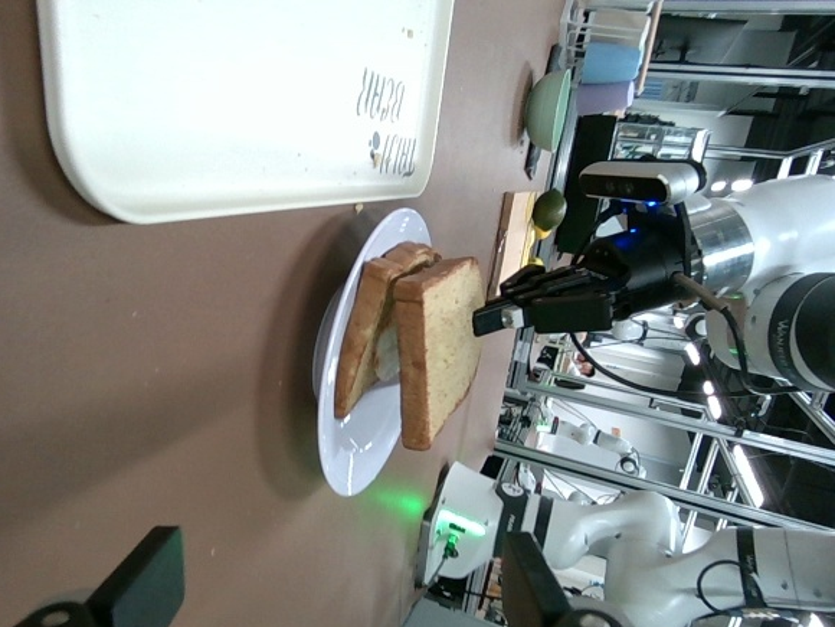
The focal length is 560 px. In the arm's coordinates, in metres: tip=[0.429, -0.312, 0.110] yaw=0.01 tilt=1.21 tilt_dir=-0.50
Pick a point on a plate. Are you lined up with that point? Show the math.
Plate: at (356, 443)
Going straight down, the gripper lands at: (60, 459)
Gap right in the image ~ 0.202 m
Gap up in the image ~ -0.148 m, ignoring height (the point only appears above the landing spot because of the viewpoint)
Image right, in the arm's axes = (cos(yaw), sin(yaw)) = (cos(0.01), sin(0.01)) = (1.000, 0.010)
Image up, in the arm's axes = (-sin(yaw), cos(yaw)) = (-0.010, 1.000)
Move = gap right * image right + gap up * image up = 0.202 * (1.000, 0.010) + (-0.148) * (-0.010, 1.000) = (0.203, -0.146) m
Target = tip + move = (0.429, -0.312) + (0.203, -0.146) = (0.632, -0.458) m
Distance to move = sqrt(0.203**2 + (-0.146)**2) = 0.250 m
Lined up (within 0.02 m)? 0.250 >= 0.02, so no
